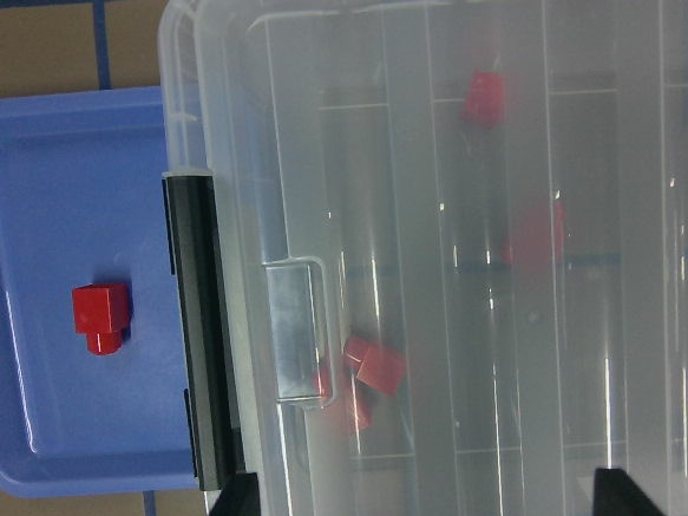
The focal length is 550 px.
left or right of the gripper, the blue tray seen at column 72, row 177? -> Left
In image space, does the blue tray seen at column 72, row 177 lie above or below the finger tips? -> Above
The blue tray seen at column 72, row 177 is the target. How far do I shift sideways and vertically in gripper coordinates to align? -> 274 millimeters left, 114 millimeters up
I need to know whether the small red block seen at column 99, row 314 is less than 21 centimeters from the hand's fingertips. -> No
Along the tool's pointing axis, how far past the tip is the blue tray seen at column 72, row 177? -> Approximately 312 millimeters
